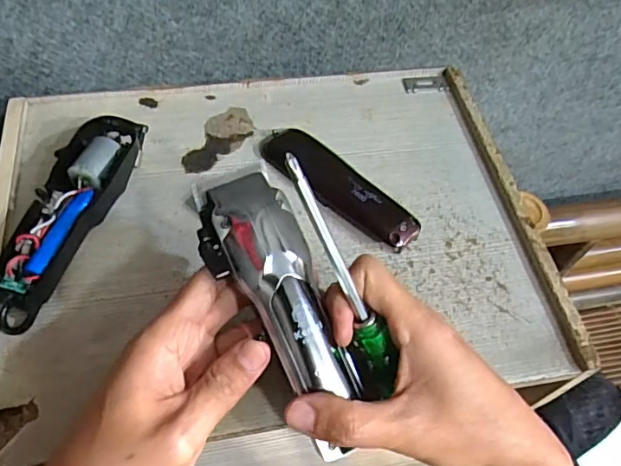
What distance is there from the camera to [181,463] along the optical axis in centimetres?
25.5

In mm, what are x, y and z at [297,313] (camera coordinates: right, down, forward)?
(-7, 44, 286)

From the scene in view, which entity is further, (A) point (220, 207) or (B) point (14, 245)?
(B) point (14, 245)

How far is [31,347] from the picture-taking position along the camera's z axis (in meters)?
0.342

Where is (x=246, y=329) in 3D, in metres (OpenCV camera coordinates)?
(-0.038, 0.058, 0.316)

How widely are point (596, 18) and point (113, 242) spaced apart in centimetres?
52.6

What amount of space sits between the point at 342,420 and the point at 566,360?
0.597ft

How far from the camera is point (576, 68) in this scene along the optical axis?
60.3 cm

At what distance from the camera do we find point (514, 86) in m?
0.607

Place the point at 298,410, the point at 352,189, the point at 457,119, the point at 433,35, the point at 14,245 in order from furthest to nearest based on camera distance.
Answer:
the point at 433,35, the point at 457,119, the point at 352,189, the point at 14,245, the point at 298,410

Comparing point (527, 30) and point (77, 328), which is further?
point (527, 30)

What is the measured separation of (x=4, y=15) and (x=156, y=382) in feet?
1.109

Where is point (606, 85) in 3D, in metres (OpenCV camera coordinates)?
(0.358, -0.179, 0.638)

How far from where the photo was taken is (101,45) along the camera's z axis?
462 millimetres

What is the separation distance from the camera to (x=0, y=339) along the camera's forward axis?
34.1 cm

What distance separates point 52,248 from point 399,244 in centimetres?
24.1

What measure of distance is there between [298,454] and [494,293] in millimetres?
314

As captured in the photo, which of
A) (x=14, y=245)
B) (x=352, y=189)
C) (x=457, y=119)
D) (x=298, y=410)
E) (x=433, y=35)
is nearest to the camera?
(x=298, y=410)

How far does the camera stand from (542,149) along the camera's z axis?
720 mm

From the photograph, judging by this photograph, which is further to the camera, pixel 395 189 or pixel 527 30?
pixel 527 30

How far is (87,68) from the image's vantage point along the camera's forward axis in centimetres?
47.8

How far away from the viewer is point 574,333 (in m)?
0.360

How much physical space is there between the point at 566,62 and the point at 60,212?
0.544 meters
